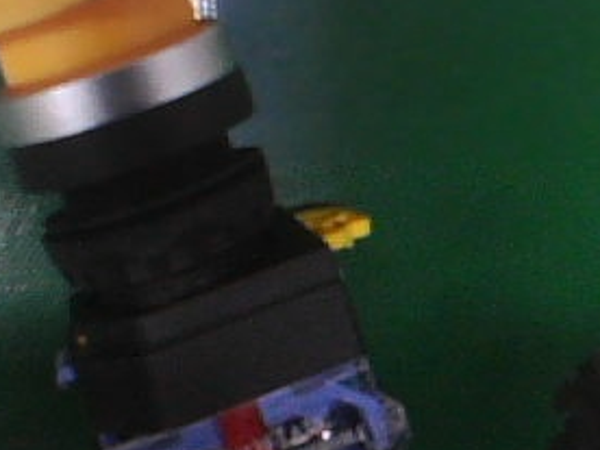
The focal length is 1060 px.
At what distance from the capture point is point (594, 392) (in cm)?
10.3

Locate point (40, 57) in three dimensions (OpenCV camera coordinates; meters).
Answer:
(-0.027, -0.018, 0.111)

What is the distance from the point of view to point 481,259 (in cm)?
15.5

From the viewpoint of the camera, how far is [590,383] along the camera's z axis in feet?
0.344

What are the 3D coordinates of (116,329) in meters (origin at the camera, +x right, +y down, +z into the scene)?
(-0.020, 0.011, 0.115)

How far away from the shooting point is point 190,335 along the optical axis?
115mm

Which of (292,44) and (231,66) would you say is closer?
(231,66)

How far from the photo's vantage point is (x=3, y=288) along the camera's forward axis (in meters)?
0.144

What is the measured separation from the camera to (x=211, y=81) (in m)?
0.114

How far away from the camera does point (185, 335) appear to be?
0.115m

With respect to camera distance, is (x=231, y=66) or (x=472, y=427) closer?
(x=231, y=66)

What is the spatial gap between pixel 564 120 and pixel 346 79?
1.26 inches

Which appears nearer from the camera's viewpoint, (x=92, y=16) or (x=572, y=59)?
(x=92, y=16)

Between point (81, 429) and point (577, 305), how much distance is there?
7.3cm

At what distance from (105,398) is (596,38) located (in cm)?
8.6

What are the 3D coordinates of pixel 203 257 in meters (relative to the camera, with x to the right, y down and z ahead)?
(-0.011, 0.004, 0.115)

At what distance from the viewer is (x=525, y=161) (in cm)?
15.5

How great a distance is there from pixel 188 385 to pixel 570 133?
0.234 feet

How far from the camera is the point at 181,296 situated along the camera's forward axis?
116 millimetres

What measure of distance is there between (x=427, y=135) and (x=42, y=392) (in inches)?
2.55
